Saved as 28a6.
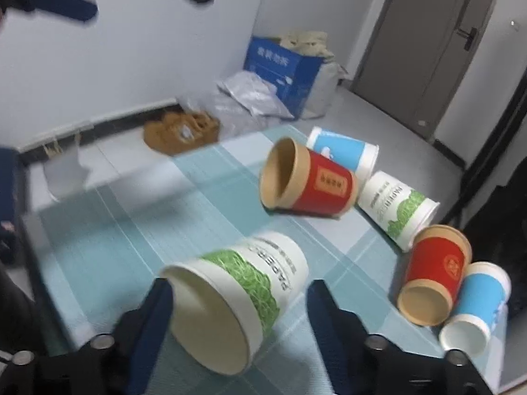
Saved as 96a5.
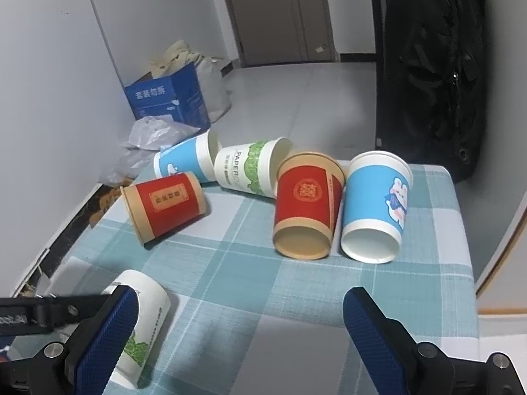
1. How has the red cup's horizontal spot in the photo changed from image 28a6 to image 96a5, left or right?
left
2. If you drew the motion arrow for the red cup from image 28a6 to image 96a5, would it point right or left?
left
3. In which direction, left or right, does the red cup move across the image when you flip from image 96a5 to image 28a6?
right
